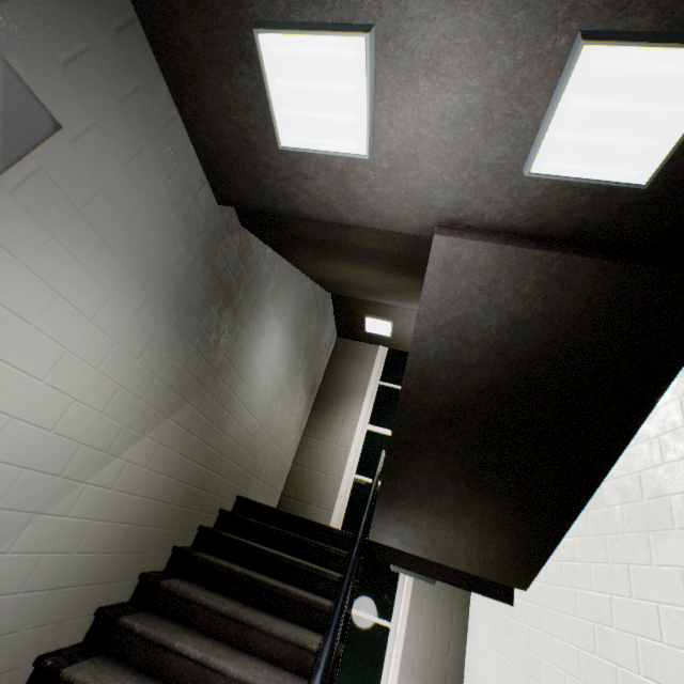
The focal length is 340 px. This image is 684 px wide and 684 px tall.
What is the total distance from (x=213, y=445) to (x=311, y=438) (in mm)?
3034

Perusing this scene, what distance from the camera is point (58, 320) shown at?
151 cm

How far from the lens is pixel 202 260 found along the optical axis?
2.37 m

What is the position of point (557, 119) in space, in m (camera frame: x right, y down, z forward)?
(0.87, -0.90, 1.39)

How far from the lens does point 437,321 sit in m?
2.21

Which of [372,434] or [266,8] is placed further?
[372,434]

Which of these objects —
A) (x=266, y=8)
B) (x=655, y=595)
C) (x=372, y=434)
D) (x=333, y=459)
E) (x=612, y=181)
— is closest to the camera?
(x=266, y=8)

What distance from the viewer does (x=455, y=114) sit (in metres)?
1.52

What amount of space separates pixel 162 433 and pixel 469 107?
2586mm

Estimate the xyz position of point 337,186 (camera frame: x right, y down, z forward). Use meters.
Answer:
(-0.03, -0.91, 2.01)

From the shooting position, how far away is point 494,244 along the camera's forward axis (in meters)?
1.91

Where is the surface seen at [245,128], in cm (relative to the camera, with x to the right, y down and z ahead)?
(-53, -117, 187)

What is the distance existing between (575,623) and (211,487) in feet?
9.89

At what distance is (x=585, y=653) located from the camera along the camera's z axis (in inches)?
86.7

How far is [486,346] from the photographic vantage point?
220 cm

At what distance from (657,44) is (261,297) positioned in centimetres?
294

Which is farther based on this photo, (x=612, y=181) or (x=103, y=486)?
(x=103, y=486)

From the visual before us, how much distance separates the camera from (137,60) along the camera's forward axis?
1.60m

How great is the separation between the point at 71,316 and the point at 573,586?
359 centimetres

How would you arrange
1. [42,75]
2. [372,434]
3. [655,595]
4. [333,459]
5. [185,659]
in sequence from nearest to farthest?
[42,75] < [655,595] < [185,659] < [333,459] < [372,434]

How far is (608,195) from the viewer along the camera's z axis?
63.8 inches

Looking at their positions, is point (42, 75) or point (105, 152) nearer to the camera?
point (42, 75)

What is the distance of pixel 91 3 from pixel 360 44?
3.57ft
